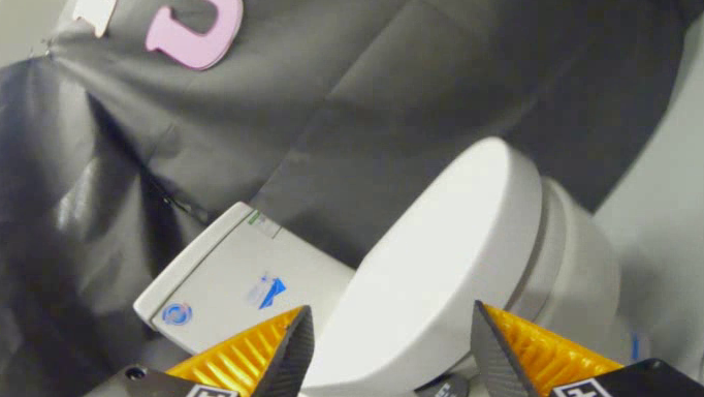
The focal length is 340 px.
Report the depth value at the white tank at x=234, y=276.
About 52.8 centimetres.

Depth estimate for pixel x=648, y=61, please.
About 46.7 centimetres.

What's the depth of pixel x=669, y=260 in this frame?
About 39.0 centimetres.

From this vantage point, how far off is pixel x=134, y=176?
About 84.8 centimetres.

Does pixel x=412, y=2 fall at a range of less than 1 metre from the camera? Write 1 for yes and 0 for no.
1

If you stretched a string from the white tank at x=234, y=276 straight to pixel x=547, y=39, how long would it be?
About 76.8 centimetres.

